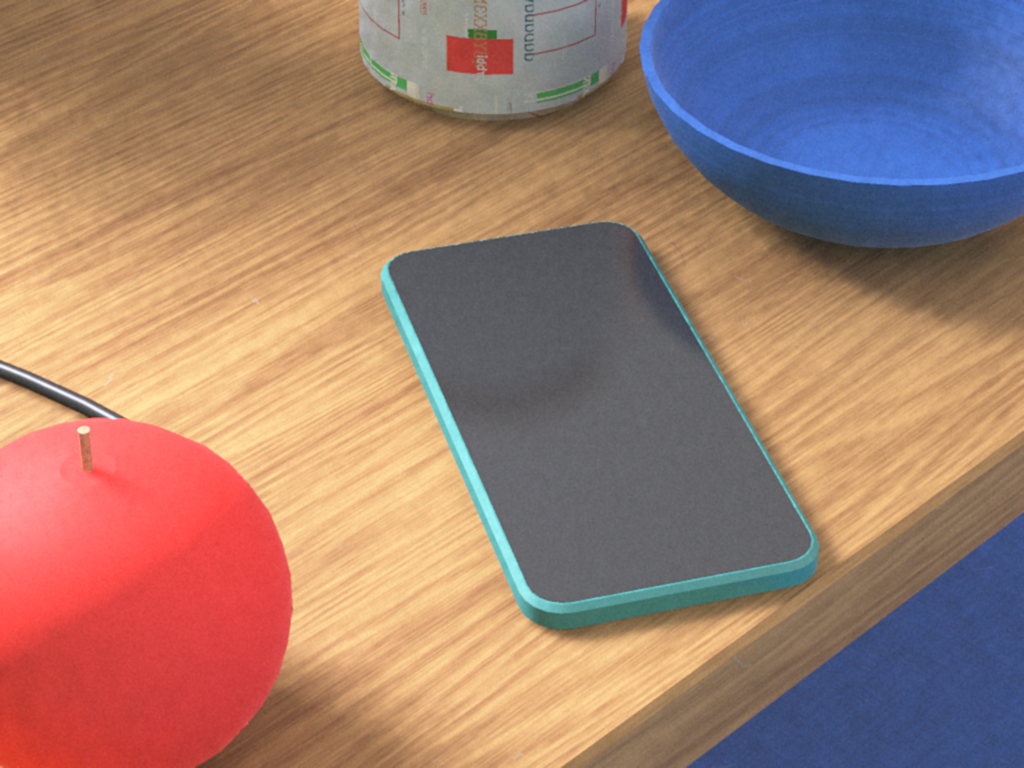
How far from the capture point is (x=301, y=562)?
0.67 m

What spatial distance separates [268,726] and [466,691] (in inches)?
1.83

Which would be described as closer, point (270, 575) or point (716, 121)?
point (270, 575)

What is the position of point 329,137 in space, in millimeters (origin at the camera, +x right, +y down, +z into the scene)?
(-55, -74, 824)

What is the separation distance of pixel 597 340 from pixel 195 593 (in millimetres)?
193

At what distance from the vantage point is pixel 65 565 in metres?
0.56

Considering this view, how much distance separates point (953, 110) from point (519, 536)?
0.24 m

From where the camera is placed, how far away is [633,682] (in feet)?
2.08

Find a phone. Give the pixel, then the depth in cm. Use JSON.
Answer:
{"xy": [594, 427], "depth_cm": 69.7}

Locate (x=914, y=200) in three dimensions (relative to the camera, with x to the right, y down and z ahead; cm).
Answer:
(10.7, -4.9, 72.7)

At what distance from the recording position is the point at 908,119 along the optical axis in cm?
82.5

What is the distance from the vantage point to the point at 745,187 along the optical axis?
746mm

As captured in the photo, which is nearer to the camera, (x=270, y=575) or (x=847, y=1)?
(x=270, y=575)

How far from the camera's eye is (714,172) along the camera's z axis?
75.3cm

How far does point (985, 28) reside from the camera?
2.708 ft

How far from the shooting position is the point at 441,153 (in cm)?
81.7

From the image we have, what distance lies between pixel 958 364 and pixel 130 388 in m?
0.22

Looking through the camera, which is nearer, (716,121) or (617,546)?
(617,546)
